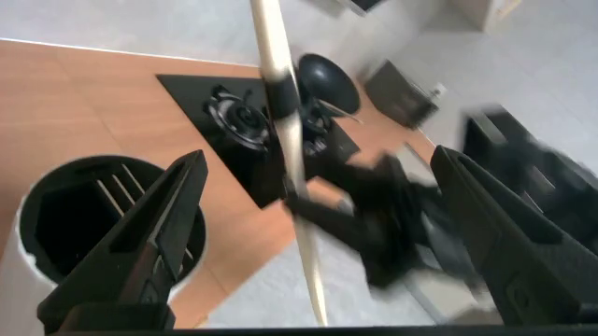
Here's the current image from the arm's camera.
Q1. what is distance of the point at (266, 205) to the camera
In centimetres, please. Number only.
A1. 64.8

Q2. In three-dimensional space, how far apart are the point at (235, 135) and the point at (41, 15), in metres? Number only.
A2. 0.402

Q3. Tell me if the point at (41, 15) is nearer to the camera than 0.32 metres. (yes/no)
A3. no

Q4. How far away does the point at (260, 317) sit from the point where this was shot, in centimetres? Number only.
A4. 135.8

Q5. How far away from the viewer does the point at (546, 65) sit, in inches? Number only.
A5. 57.9

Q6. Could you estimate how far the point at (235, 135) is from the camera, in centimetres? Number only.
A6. 72.2

